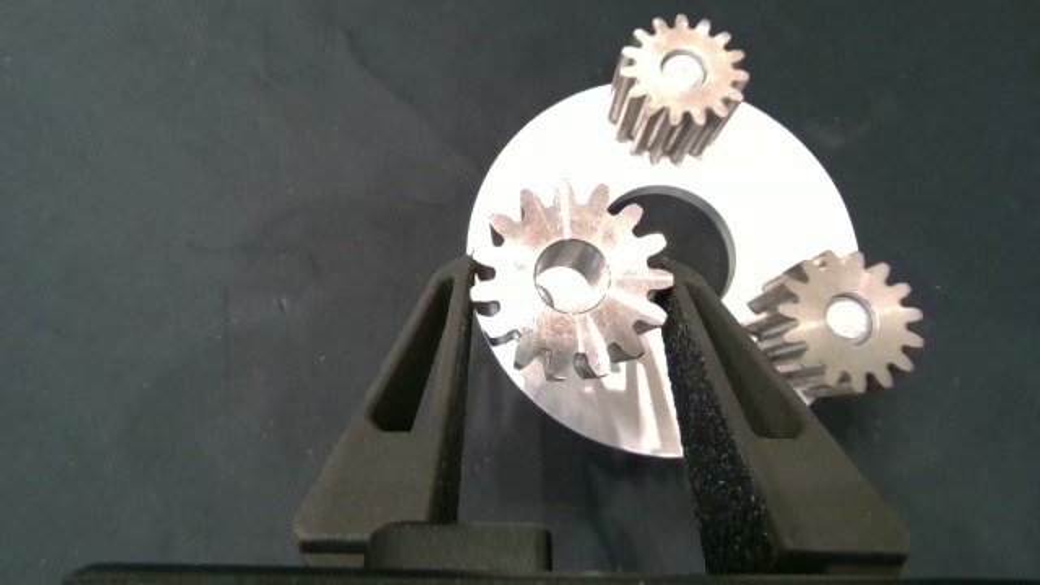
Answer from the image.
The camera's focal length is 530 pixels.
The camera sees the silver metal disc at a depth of 19cm.
